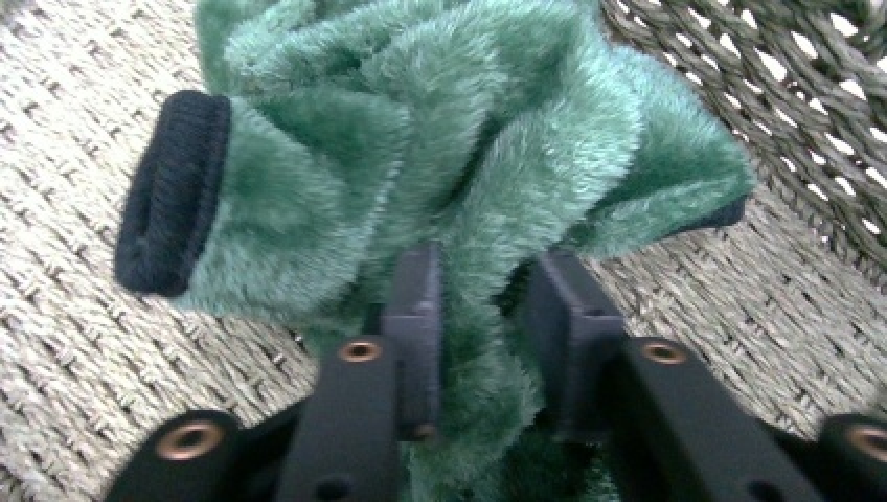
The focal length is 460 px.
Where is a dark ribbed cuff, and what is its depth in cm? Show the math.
Position in the image: (172, 193)
Endpoints: (149, 292), (199, 93)
Apparent size = √((199 - 149)² + (292 - 93)²) = 205 px
Physical size ≈ 4.2 cm
Distance from the camera = focal length · physical size / apparent size = 460 · 4.2 / 205 = 9.4 cm
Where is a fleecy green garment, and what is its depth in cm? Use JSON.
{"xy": [461, 157], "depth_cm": 9.8}
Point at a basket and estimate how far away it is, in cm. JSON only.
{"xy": [72, 314], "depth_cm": 15.8}
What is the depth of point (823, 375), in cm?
14.9
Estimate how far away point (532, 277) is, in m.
0.10
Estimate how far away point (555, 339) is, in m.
0.08
